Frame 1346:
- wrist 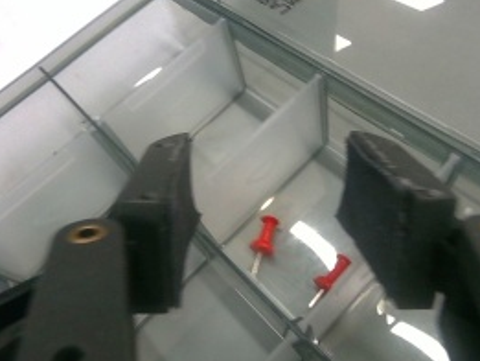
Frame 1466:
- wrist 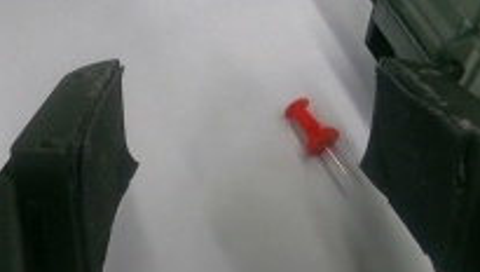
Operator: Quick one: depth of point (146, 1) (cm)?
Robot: 15.3 centimetres
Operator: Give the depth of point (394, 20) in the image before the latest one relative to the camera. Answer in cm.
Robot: 18.8 centimetres
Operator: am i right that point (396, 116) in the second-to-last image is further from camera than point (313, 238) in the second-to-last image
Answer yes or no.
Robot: no
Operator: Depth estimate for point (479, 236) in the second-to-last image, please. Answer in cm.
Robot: 7.0 centimetres
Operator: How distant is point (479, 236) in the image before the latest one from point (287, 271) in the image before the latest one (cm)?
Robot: 8.2 centimetres
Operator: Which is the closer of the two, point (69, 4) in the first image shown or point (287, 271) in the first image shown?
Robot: point (287, 271) in the first image shown
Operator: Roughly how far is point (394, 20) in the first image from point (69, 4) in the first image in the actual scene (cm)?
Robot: 19.7 centimetres
